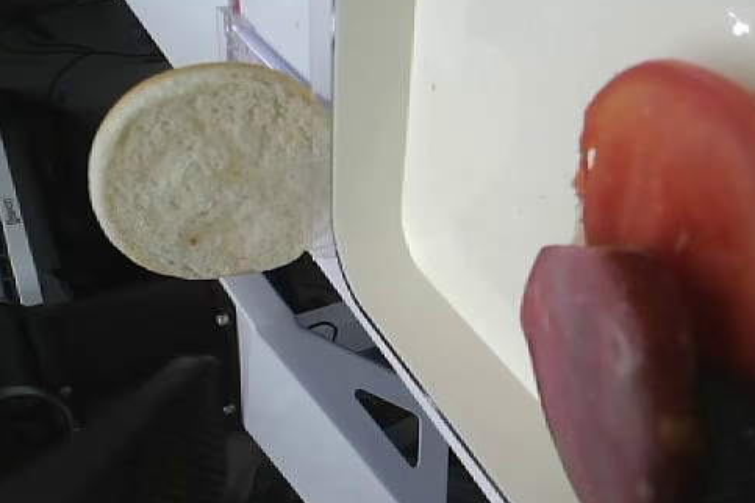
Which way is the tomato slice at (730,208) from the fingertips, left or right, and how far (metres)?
The lateral offset of the tomato slice at (730,208) from the gripper fingertips is 0.044 metres to the right.

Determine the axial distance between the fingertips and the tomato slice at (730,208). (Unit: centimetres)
Along where the gripper points, the separation between its tips and the tomato slice at (730,208) is 1.3 centimetres.

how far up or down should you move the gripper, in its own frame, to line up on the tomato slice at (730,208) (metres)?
In the gripper's own frame, the vertical correction needed to align with the tomato slice at (730,208) is 0.030 metres up.

